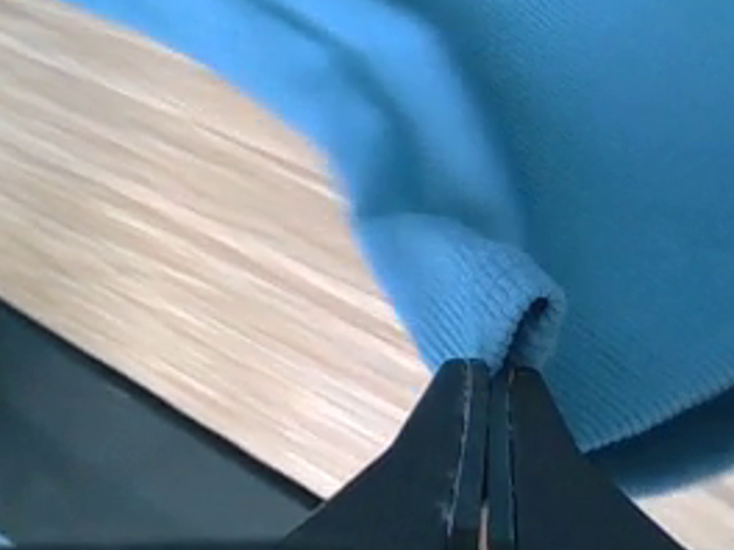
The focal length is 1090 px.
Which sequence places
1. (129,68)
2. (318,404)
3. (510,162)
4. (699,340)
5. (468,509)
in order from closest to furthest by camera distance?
(468,509)
(699,340)
(510,162)
(318,404)
(129,68)

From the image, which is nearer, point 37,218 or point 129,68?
point 129,68

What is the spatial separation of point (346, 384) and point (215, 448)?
0.226ft

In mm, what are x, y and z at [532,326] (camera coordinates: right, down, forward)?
(23, 7, 146)

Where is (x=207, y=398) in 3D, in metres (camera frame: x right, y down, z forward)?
(-0.051, 0.040, 0.366)

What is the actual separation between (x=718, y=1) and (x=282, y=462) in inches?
7.97

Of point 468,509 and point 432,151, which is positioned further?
point 432,151

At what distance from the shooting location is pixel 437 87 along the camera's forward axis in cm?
23.9

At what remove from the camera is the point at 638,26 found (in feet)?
0.717

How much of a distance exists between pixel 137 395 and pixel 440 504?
31.3 centimetres

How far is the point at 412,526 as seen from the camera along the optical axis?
8.6 cm

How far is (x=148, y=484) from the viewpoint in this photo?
15.57 inches

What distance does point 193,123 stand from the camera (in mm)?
340

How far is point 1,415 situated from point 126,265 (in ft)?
0.382

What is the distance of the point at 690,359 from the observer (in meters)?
0.200

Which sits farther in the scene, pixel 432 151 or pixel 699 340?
pixel 432 151

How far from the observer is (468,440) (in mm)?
108

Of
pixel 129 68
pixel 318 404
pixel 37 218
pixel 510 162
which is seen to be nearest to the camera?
pixel 510 162

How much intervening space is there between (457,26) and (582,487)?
0.166 meters

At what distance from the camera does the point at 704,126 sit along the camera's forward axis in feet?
0.696

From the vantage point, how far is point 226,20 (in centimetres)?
27.0

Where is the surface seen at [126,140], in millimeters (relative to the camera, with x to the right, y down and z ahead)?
(-77, -44, 365)

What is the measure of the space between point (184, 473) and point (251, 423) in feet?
0.137
